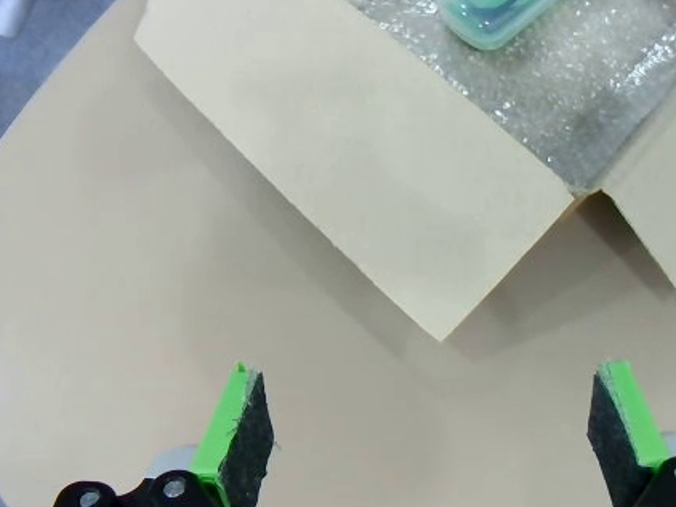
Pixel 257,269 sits 425 mm from the camera.
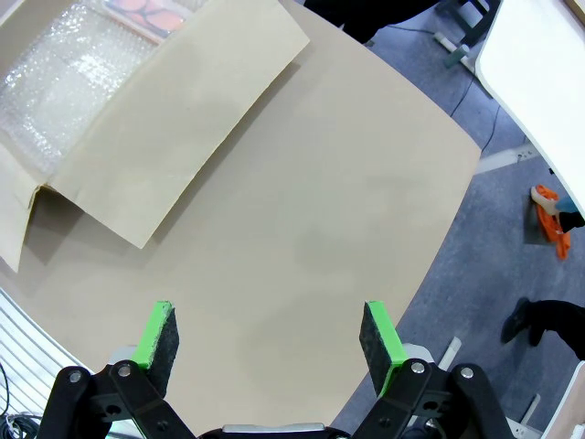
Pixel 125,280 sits 364 mm from the camera.
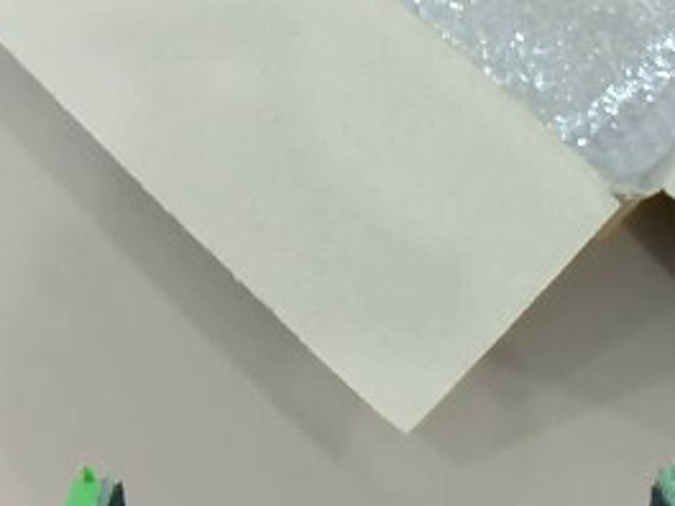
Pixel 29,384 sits 415 mm from the camera.
